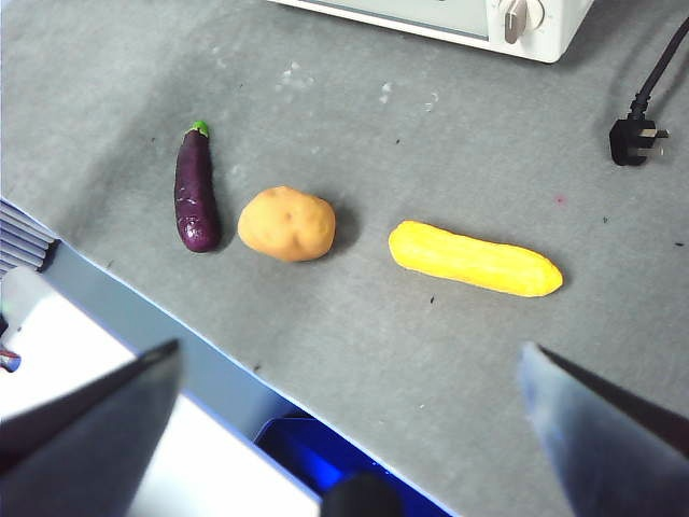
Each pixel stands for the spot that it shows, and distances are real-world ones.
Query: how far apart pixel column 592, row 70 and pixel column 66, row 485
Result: 48.2 centimetres
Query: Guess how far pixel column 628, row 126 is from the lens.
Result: 37.1 centimetres
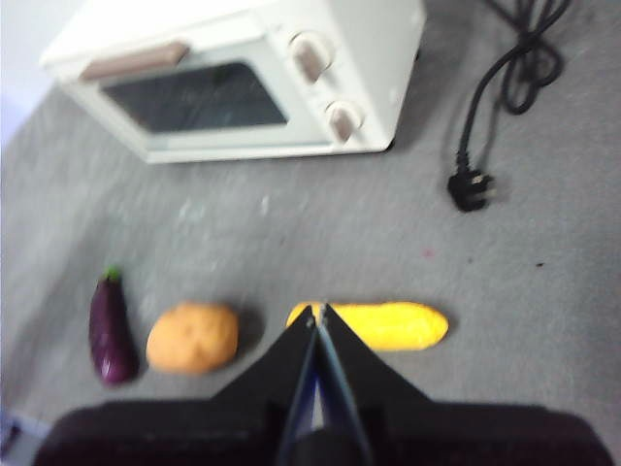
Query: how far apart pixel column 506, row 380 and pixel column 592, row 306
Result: 8.3 centimetres
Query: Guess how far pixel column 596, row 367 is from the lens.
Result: 29.9 centimetres
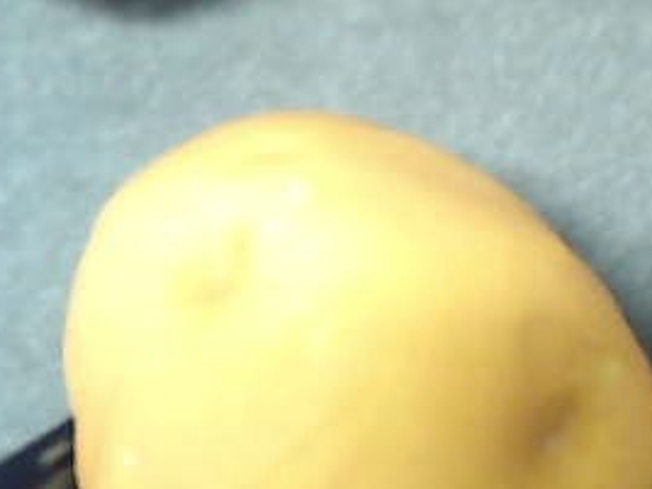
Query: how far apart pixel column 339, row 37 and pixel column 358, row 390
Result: 7.5 centimetres
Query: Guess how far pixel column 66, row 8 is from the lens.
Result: 15.2 centimetres
